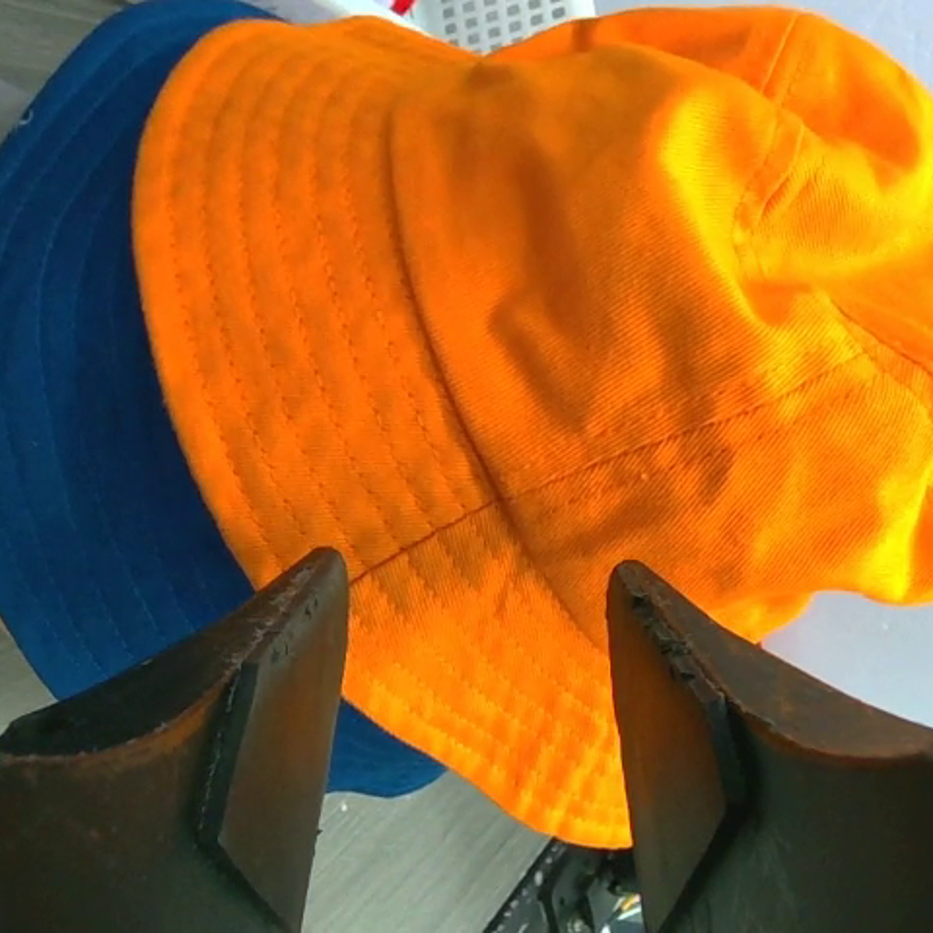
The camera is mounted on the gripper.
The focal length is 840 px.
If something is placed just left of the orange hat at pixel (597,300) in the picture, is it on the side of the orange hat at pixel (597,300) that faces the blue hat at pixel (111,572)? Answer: yes
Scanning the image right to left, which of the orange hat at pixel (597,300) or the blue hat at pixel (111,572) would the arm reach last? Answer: the blue hat
